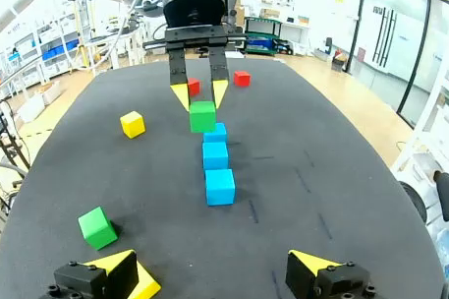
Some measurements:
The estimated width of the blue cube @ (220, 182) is 3.0 centimetres.
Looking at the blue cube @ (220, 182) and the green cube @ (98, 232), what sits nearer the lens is the green cube.
